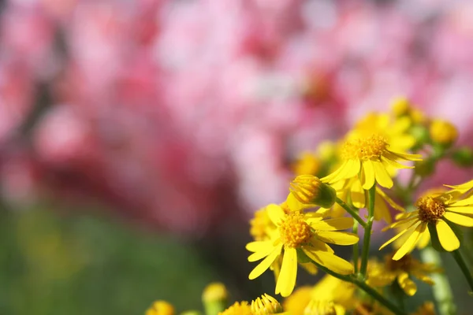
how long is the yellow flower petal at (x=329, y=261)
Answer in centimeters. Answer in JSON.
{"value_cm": 1.0}
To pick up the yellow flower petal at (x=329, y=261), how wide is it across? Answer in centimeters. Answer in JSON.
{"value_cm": 0.3}
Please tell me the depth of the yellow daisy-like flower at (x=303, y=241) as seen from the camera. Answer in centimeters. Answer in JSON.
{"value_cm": 18.6}
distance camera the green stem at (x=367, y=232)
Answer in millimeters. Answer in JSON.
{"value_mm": 189}
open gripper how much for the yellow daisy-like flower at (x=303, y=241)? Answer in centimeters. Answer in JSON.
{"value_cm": 2.1}
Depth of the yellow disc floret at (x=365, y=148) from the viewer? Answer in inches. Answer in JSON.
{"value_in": 8.0}
